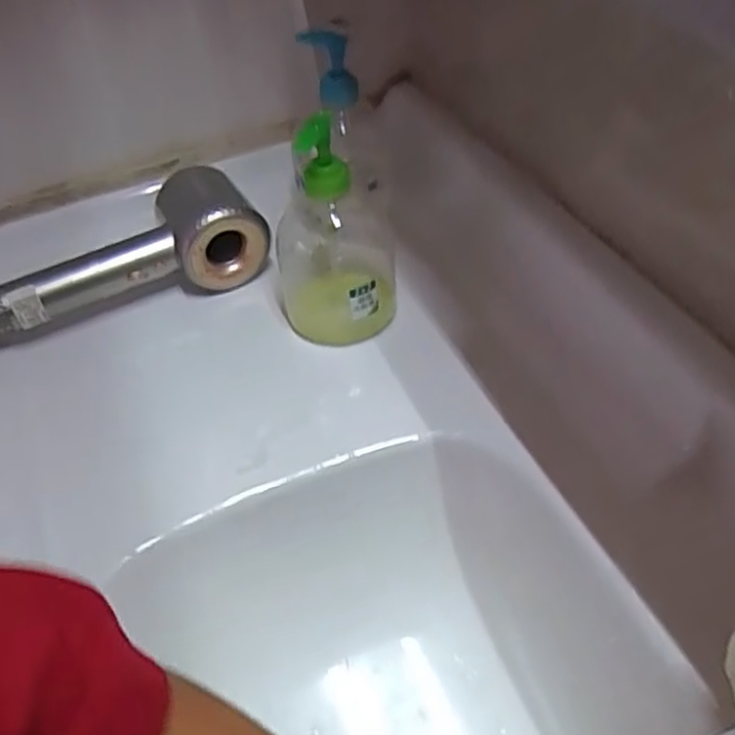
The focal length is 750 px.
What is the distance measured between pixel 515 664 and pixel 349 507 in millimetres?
139

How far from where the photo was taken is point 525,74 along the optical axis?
26.25 inches

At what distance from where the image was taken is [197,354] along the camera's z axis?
63.5cm

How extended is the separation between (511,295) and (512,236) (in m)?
0.04

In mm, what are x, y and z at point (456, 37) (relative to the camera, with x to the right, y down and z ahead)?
(78, -290, 648)

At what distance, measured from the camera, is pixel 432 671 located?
0.49 meters

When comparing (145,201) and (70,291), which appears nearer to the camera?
(70,291)

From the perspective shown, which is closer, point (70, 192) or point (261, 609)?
point (261, 609)

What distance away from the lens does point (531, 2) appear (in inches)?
22.80

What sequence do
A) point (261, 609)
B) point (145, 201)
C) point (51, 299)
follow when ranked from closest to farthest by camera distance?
point (261, 609), point (51, 299), point (145, 201)

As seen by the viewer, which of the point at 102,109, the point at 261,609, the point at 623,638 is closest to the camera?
the point at 623,638

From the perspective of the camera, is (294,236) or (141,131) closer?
(294,236)

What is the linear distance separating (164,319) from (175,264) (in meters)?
0.05

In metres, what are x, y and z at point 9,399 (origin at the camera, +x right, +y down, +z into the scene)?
(-0.293, 0.026, 0.603)

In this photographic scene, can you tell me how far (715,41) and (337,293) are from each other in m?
0.40

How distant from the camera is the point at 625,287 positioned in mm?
550

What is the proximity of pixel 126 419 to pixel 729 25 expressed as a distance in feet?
1.99

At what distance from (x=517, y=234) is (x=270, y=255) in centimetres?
20.0

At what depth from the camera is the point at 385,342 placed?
0.65 metres

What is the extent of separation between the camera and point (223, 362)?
2.112 ft

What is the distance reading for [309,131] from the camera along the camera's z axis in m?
0.44

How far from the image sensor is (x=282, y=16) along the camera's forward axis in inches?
24.86

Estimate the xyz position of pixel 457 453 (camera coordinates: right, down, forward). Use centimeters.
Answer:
(5.8, 5.5, 49.4)
